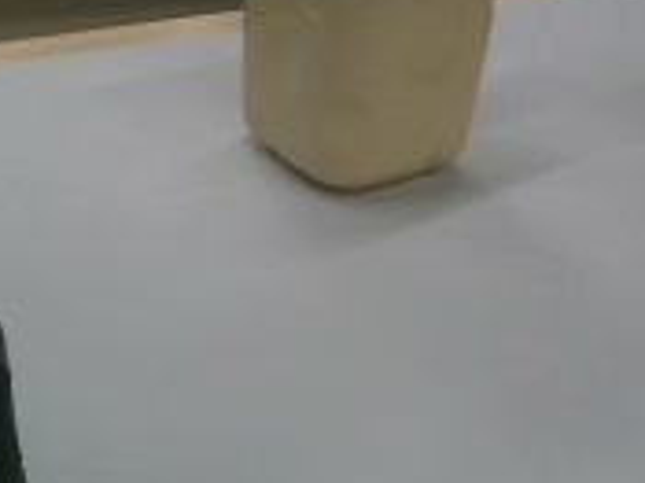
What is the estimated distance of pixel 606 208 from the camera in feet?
1.125

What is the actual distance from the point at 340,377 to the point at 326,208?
10.3 cm

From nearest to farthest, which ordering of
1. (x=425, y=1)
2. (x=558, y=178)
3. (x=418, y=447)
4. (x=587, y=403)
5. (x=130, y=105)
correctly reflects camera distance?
(x=418, y=447) → (x=587, y=403) → (x=425, y=1) → (x=558, y=178) → (x=130, y=105)

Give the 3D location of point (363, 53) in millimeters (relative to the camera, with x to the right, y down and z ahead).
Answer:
(15, -67, 295)

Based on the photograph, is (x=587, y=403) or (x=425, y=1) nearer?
(x=587, y=403)

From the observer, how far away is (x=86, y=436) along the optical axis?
20.4cm

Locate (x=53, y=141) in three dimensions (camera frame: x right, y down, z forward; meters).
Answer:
(-0.118, -0.043, 0.352)

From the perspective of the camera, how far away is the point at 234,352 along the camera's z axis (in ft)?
0.787

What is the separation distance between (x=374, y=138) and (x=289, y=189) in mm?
42

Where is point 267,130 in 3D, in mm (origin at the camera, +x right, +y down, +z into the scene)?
(-23, -46, 343)

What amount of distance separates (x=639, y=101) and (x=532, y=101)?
6.5 cm

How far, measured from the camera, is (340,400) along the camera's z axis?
0.741 ft

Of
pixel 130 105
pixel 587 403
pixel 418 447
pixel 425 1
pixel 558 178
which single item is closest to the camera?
pixel 418 447

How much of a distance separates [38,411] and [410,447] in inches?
3.95

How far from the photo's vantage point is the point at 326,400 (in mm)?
225

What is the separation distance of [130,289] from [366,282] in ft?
0.263

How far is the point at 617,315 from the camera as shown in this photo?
10.81 inches

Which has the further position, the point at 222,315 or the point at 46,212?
the point at 46,212

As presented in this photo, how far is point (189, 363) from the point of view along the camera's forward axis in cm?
23.4

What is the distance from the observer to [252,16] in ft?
1.078

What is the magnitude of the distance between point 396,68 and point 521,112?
14.8 centimetres

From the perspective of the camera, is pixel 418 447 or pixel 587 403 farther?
pixel 587 403

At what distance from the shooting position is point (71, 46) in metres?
0.517
